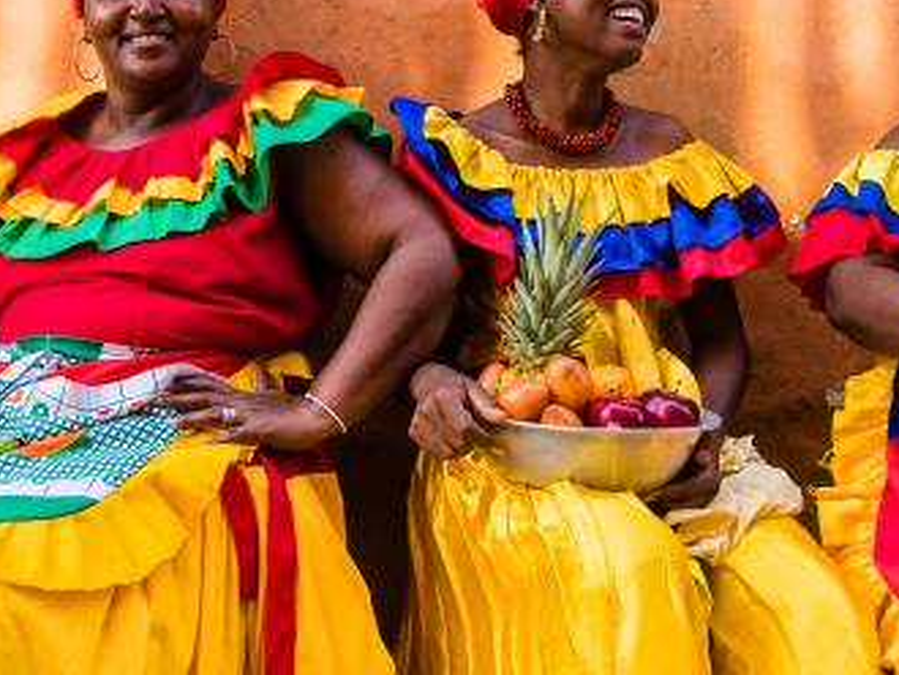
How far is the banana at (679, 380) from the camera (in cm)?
404.7
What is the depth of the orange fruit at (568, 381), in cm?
358.0
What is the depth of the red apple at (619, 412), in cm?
353.7
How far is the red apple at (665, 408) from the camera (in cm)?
360.4
